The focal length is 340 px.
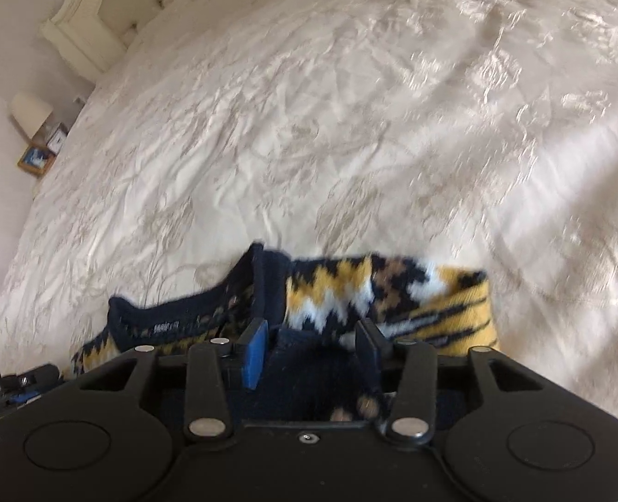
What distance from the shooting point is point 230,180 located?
0.310 m

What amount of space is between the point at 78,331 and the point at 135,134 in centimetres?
38.1

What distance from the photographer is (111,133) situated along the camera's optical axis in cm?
67.3

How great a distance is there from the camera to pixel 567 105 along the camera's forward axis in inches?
6.87

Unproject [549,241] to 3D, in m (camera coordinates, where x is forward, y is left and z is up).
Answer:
(0.150, -0.129, 0.005)

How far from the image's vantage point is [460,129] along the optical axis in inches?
8.35

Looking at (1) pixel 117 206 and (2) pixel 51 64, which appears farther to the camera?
(2) pixel 51 64

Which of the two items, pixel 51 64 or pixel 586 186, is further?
pixel 51 64

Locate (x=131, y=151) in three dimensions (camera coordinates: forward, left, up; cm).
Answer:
(51.4, 30.5, 17.0)

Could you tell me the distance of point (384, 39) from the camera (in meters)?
0.323

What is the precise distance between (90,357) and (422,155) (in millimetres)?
357

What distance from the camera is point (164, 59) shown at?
0.800m

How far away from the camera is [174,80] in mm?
622

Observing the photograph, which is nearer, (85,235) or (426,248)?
(426,248)

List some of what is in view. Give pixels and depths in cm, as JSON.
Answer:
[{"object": "collar", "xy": [196, 313], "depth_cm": 25.4}]

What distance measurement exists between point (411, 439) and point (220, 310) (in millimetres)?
205

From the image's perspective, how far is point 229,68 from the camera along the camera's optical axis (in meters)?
0.491

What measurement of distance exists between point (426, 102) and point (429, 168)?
2.83 inches
